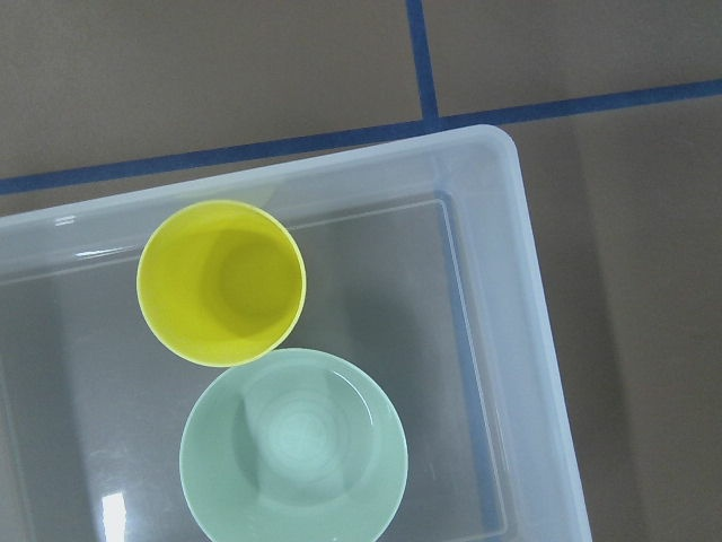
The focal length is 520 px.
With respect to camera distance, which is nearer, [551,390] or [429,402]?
[551,390]

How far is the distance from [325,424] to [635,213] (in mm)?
229

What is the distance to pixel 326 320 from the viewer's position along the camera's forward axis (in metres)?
0.32

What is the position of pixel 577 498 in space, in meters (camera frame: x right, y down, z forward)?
(0.091, 0.095, 0.222)

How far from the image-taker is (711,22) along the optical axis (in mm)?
326

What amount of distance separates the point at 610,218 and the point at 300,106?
20.4 cm

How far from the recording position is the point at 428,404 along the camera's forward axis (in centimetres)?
31.9

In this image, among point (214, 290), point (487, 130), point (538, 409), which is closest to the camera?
point (487, 130)

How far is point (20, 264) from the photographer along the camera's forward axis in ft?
1.02

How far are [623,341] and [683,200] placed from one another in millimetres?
95

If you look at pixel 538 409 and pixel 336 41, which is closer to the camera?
pixel 538 409

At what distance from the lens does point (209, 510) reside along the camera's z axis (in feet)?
0.94

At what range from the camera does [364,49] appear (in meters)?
0.33

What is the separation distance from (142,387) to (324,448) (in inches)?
4.57

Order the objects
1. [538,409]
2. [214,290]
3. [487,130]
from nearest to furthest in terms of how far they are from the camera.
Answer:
[487,130], [538,409], [214,290]

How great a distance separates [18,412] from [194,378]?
110 mm

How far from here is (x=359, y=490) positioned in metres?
0.30

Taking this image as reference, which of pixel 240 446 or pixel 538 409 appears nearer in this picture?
pixel 538 409

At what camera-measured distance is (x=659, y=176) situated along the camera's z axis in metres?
0.33

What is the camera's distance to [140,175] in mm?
324

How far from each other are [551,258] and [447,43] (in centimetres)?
14.7

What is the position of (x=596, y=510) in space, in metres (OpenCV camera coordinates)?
(0.144, 0.145, 0.320)

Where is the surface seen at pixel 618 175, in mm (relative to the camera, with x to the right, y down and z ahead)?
(159, -61, 325)
